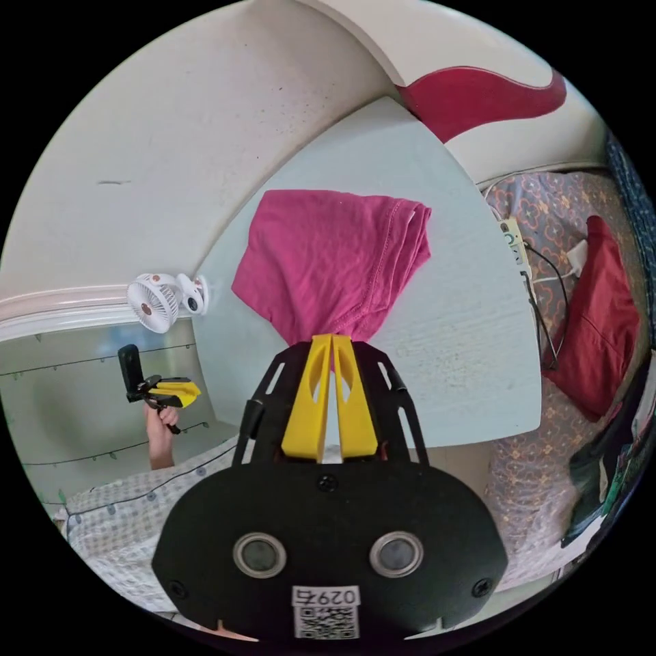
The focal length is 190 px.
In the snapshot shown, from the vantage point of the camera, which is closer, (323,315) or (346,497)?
(346,497)

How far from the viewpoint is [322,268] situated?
0.984 feet

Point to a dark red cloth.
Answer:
(601, 328)

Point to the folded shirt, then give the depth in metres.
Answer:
[328, 266], 0.294 metres

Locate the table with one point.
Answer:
(444,355)

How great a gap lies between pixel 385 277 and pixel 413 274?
39mm

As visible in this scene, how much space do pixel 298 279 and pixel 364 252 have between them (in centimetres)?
12.0

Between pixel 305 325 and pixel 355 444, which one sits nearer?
pixel 355 444

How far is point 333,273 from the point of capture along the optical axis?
0.949 ft

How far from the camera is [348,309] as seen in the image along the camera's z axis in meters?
0.271

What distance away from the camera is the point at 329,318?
28.2 cm

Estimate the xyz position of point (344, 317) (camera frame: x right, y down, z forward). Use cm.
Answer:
(2.1, -2.1, 26.9)

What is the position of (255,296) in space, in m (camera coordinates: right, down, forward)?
(-0.163, -0.080, 0.402)

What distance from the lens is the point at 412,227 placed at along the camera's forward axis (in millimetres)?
222

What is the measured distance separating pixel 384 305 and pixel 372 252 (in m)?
0.079

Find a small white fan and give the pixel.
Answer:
(160,301)

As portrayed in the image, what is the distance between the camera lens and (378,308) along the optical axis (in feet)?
0.851

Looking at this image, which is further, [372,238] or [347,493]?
[372,238]

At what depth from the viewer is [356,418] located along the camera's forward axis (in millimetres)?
69

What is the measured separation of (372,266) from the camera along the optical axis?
0.849 feet
